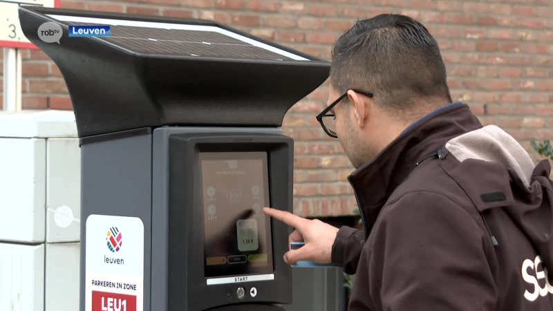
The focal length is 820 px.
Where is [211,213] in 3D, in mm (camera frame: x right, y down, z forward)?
(-158, 142, 2002)

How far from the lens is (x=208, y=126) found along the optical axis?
2025 mm

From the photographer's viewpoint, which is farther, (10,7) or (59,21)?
(10,7)

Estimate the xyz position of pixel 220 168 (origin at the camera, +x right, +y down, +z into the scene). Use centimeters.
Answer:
(-14, 3, 203)

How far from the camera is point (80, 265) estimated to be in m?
2.15

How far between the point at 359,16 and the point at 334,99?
10.5 feet

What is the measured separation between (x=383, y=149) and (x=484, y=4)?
4.04 m

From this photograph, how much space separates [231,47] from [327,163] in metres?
2.93

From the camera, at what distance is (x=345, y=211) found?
5129 mm

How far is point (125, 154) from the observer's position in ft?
6.65

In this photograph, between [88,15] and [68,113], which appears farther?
[68,113]

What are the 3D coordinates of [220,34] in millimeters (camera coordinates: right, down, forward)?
(-163, -351, 2379)

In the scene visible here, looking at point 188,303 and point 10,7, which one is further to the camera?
point 10,7

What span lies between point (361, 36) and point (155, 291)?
785 millimetres

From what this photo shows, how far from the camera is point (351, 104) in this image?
1.98 meters

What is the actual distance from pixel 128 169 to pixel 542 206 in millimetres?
981

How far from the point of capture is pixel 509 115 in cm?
570

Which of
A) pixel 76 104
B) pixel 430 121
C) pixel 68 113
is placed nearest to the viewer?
pixel 430 121

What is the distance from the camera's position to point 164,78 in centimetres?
189

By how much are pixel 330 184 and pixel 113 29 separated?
3121 millimetres

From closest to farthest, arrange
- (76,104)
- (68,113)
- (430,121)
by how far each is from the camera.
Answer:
(430,121), (76,104), (68,113)

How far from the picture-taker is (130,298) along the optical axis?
2.03 meters

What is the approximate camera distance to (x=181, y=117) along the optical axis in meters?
1.97
